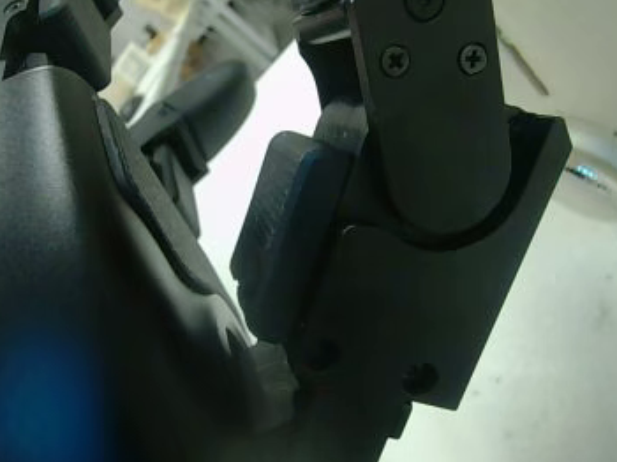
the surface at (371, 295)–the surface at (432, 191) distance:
1.7 centimeters.
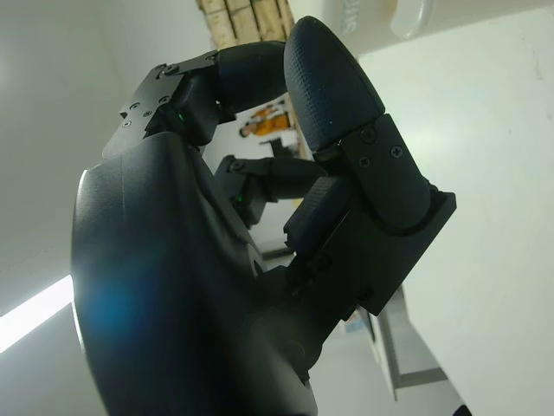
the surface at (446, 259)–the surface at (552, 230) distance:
19.9 centimeters.
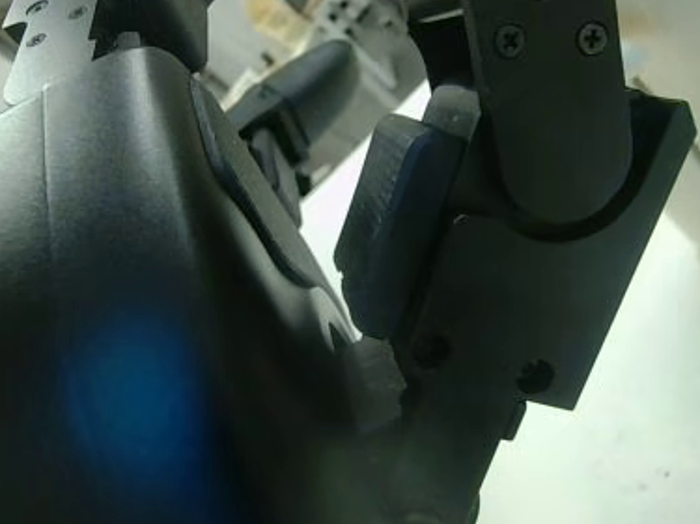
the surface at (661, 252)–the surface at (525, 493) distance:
12.0 centimeters.
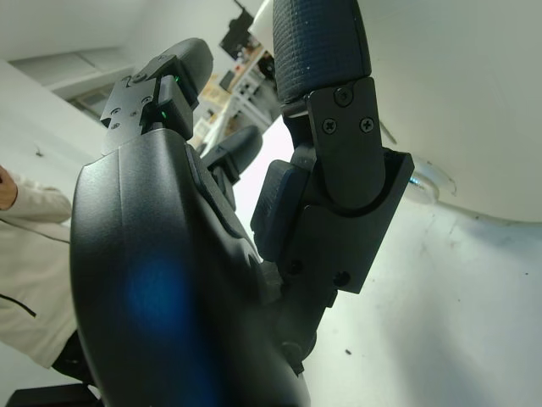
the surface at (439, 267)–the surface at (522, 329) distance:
5.2 centimeters.
